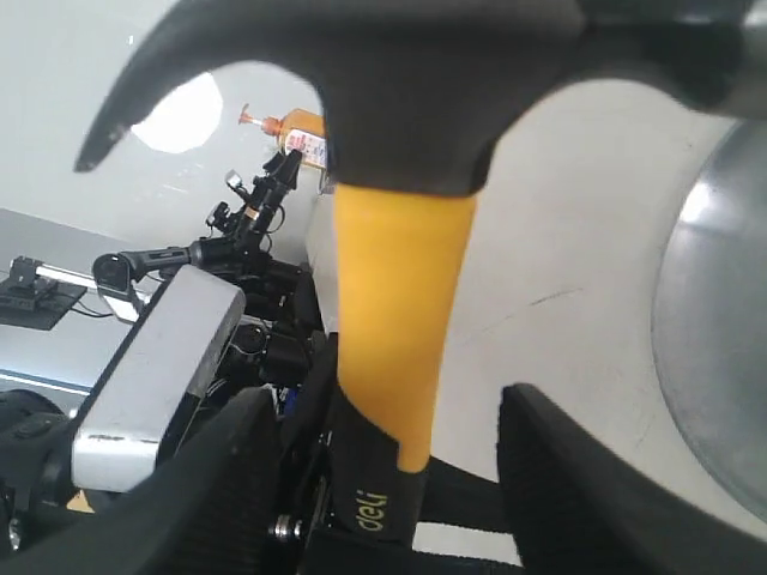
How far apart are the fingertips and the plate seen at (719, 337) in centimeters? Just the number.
21.4
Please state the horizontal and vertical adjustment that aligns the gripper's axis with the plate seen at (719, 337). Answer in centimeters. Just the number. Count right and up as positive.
15.3, -5.2
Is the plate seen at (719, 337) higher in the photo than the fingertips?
yes
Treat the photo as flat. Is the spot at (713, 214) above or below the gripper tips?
above
